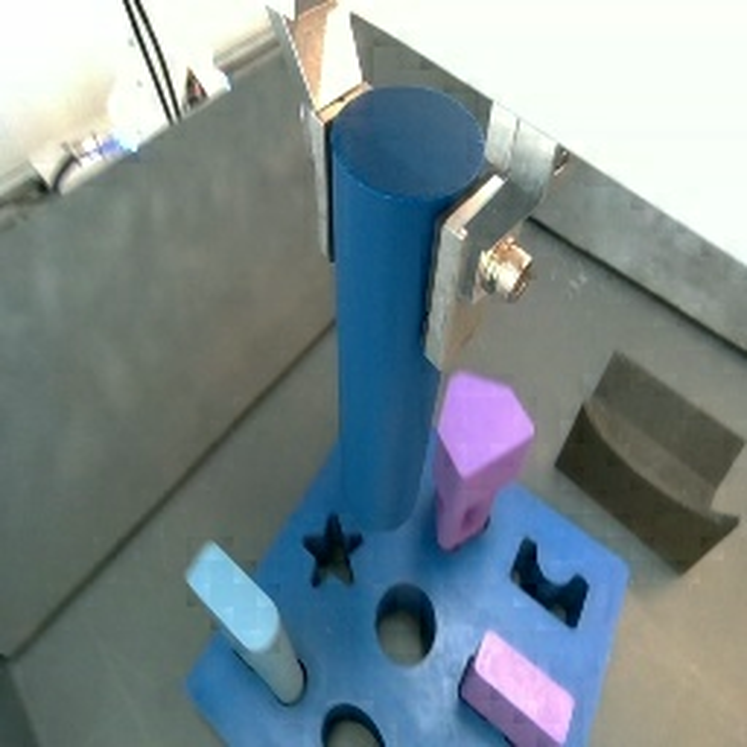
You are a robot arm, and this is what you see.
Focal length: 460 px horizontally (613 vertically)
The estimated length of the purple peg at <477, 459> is 10.2 centimetres.
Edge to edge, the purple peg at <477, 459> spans 5.0 centimetres.
